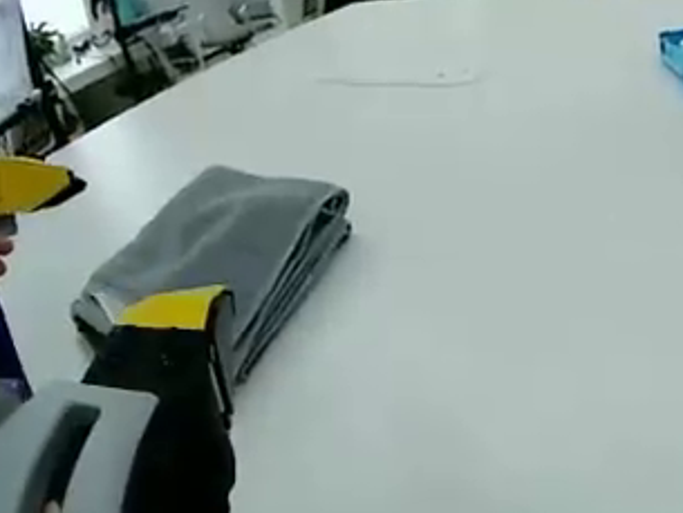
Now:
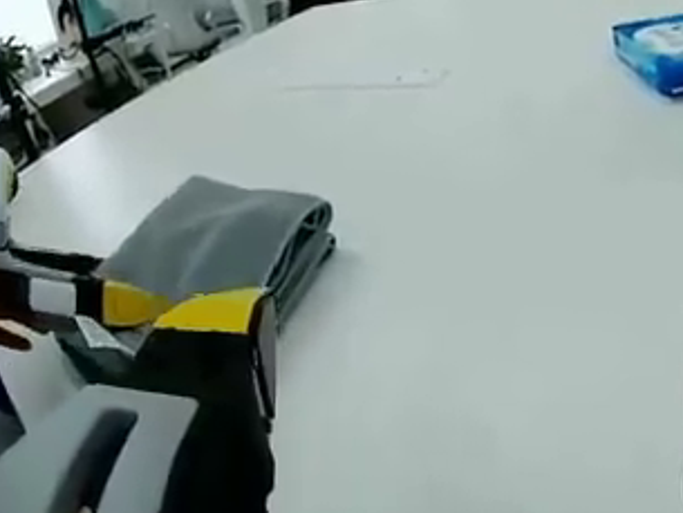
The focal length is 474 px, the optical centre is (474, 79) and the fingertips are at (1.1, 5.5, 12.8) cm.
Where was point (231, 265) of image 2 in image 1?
[249, 249]
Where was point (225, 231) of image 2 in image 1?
[242, 217]
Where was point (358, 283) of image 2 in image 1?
[374, 270]
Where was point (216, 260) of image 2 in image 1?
[233, 244]
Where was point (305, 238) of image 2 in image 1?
[323, 224]
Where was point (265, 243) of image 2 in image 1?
[282, 228]
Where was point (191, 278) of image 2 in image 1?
[207, 262]
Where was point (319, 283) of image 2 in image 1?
[334, 268]
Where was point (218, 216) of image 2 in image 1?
[236, 202]
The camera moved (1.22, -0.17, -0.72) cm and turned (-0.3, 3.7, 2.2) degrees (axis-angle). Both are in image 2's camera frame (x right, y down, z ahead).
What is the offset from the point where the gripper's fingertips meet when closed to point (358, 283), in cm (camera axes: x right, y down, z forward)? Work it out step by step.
In image 1: (374, 270)
Lens distortion: too large to triangulate
Estimated depth ~ 27.9 cm
Right of the camera ~ -7.5 cm
Down from the camera ~ 13.1 cm
From the fingertips = (right, down, depth) - fingertips = (-7.5, 13.1, 27.9) - (1.1, 5.5, 12.8) = (-8.6, 7.6, 15.1) cm
Between the fingers? no
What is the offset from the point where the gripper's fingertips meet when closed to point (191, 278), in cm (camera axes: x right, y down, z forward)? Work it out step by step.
In image 1: (207, 262)
Lens distortion: too large to triangulate
Estimated depth ~ 24.5 cm
Right of the camera ~ -18.2 cm
Down from the camera ~ 12.8 cm
From the fingertips = (right, down, depth) - fingertips = (-18.2, 12.8, 24.5) - (1.1, 5.5, 12.8) = (-19.3, 7.3, 11.7) cm
Between the fingers? no
